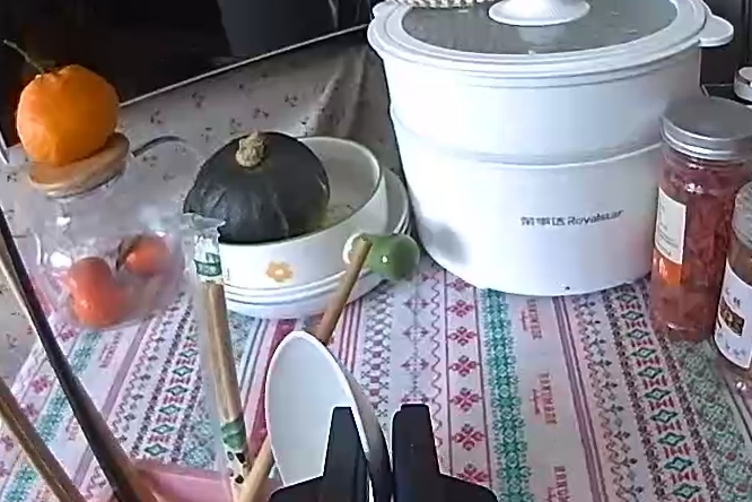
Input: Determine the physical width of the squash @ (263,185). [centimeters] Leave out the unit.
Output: 9.9
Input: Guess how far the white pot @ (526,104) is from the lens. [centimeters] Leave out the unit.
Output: 37.9
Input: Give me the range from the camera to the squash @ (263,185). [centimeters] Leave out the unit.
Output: 47.1
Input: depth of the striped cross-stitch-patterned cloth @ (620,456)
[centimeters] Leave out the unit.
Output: 36.0
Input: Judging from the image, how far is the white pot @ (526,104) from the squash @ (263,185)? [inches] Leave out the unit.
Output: 7.5
